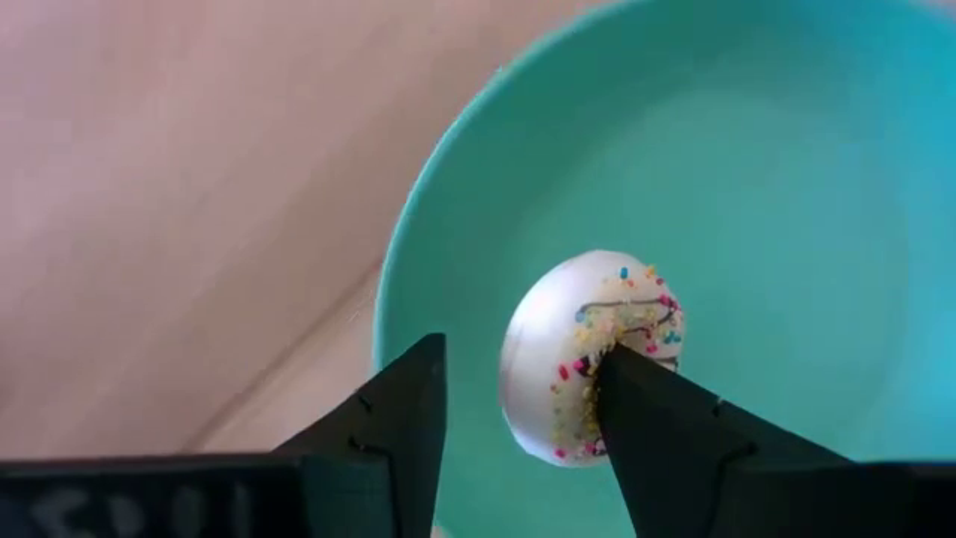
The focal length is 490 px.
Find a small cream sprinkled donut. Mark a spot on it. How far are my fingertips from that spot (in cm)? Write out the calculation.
Where the fingertips would meet: pixel (527, 357), depth ≈ 11.0 cm
Small cream sprinkled donut: pixel (602, 304), depth ≈ 9.8 cm
Ahead = object depth − fingertip depth = 9.8 − 11.0 = -1.2 cm
Right of the fingertips ≈ 1.4 cm
Down from the fingertips ≈ -1.3 cm
Straight-line distance = √(ahead² + right² + down²) = √((-1.2)² + 1.4² + (-1.3)²) = 2.3 cm
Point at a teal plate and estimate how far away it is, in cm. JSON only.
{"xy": [714, 136], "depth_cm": 13.7}
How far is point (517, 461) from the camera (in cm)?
15.8
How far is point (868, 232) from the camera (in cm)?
14.6
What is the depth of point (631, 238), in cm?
14.5
